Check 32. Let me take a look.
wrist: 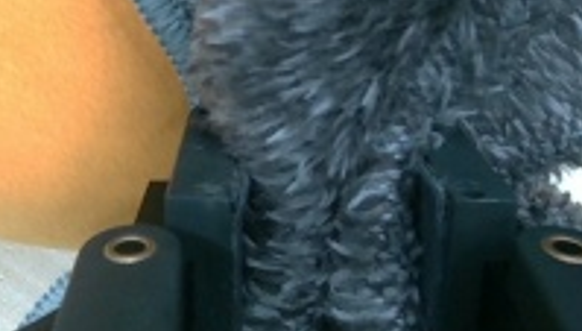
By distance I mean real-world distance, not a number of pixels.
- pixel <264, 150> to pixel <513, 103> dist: 40 mm.
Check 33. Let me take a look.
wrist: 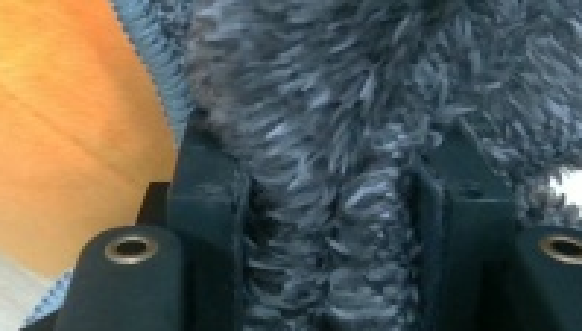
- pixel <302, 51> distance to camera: 75 mm.
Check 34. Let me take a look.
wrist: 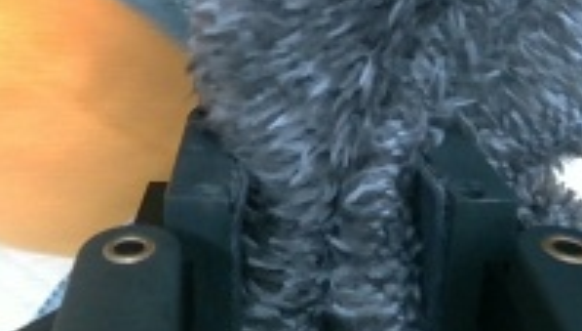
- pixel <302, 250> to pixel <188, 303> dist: 18 mm.
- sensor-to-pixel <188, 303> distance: 71 mm.
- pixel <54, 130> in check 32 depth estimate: 87 mm.
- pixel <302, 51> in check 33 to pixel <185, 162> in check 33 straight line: 20 mm.
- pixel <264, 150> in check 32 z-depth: 81 mm.
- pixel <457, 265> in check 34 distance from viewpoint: 77 mm.
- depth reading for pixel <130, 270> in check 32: 67 mm.
